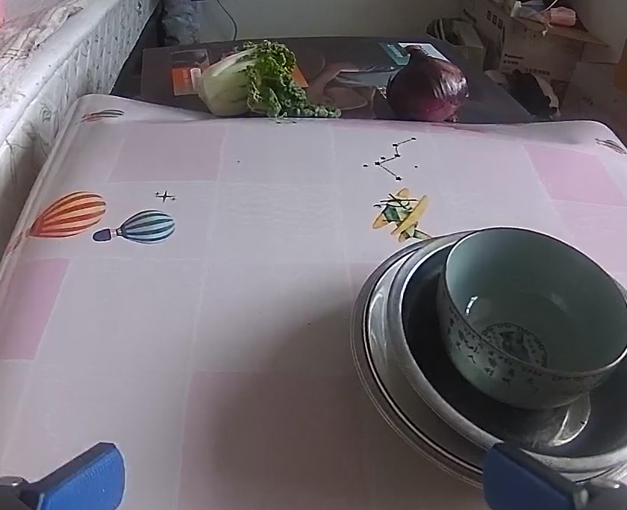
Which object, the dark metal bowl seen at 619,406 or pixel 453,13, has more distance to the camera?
pixel 453,13
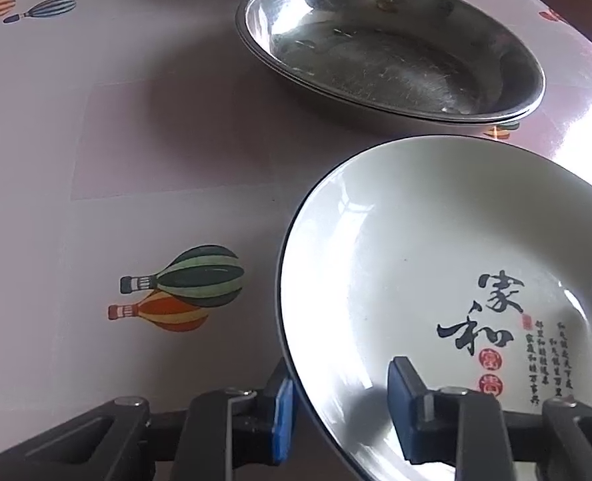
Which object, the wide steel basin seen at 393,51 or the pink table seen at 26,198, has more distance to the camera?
wide steel basin
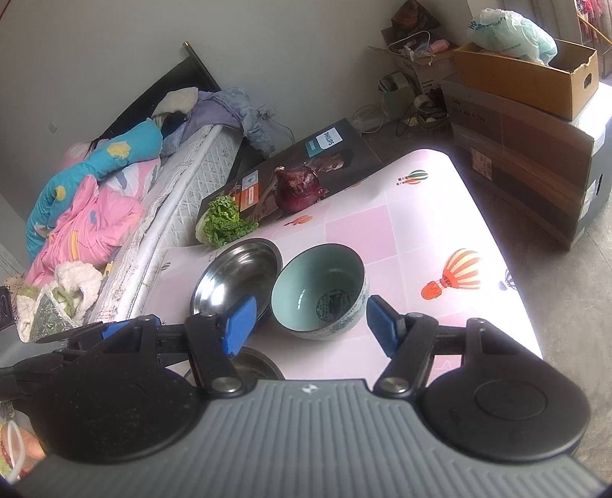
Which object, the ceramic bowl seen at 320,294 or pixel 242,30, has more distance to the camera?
pixel 242,30
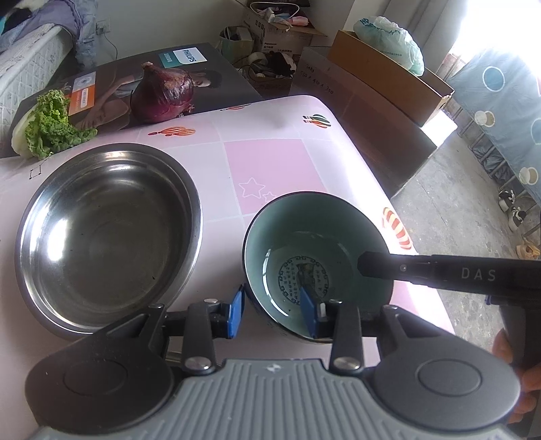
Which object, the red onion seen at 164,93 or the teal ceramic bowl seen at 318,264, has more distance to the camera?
red onion
